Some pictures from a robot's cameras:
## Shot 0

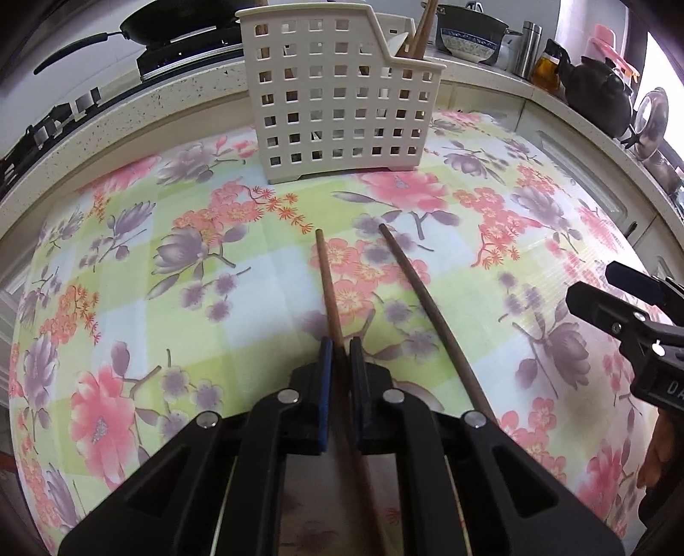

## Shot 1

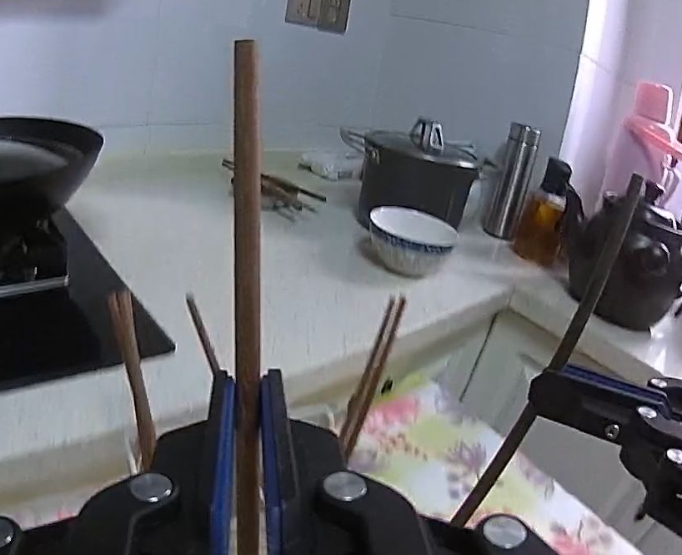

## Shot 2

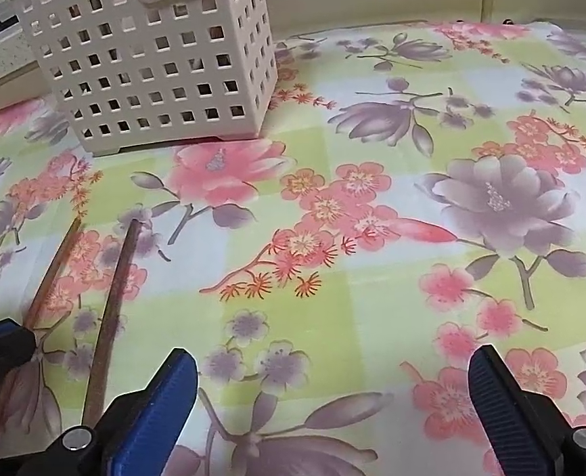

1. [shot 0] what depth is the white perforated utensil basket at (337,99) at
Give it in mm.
Approximately 157 mm.
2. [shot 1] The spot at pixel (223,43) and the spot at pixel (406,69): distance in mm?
Approximately 471 mm.
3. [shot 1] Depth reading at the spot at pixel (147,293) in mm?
Approximately 553 mm.
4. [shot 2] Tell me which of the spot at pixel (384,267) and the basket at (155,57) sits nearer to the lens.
The spot at pixel (384,267).
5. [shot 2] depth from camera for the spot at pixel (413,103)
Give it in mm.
Approximately 266 mm.
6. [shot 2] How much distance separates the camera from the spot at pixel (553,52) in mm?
Approximately 305 mm.
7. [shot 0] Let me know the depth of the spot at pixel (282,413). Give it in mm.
Approximately 71 mm.
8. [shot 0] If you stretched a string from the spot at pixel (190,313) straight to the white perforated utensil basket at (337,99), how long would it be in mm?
Approximately 175 mm.
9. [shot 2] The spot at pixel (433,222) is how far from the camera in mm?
Approximately 197 mm.
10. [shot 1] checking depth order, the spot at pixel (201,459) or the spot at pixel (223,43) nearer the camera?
The spot at pixel (201,459).
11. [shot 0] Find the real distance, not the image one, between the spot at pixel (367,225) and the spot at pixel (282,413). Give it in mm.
Approximately 142 mm.
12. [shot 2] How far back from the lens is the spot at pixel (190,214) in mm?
Approximately 229 mm.
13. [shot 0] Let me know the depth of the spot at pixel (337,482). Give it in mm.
Approximately 94 mm.
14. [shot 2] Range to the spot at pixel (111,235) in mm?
Approximately 230 mm.
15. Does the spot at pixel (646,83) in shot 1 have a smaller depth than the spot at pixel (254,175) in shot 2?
No.
